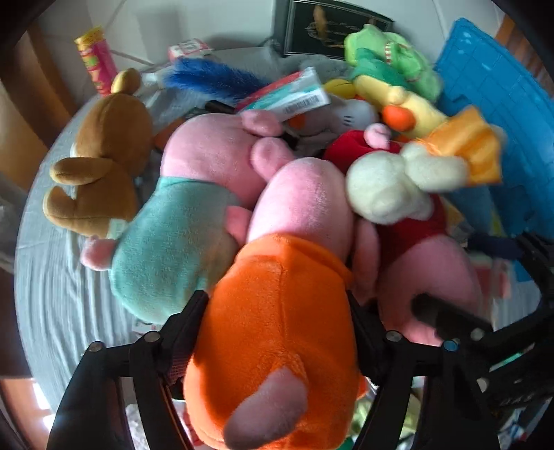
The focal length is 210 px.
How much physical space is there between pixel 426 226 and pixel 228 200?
127 mm

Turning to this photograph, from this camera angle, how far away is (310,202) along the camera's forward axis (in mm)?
103

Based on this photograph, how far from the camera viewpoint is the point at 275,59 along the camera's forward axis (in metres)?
0.37

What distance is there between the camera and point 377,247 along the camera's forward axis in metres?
0.11

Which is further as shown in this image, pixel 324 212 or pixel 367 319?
pixel 324 212

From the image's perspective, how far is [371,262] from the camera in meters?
0.11

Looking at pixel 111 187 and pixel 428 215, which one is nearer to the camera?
pixel 428 215

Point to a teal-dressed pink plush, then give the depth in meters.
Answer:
(166, 242), 0.113 meters

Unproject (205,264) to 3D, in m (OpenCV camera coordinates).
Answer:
(-0.040, 0.016, 0.119)

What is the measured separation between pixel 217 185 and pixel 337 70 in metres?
0.32

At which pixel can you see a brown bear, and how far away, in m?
(100, 166), 0.144 m

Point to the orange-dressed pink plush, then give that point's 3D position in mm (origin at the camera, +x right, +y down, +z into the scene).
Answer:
(277, 346), at (1, 36, 63)

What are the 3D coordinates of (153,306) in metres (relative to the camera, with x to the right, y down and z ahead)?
(-0.074, 0.043, 0.112)

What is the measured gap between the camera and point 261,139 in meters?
0.14

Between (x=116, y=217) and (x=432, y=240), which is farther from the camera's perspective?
(x=116, y=217)

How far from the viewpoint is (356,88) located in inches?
10.56

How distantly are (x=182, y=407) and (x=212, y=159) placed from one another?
194 mm

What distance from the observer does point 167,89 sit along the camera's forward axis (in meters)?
0.31

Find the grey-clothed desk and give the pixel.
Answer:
(52,294)

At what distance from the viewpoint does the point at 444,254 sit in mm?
95

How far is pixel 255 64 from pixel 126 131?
346 millimetres
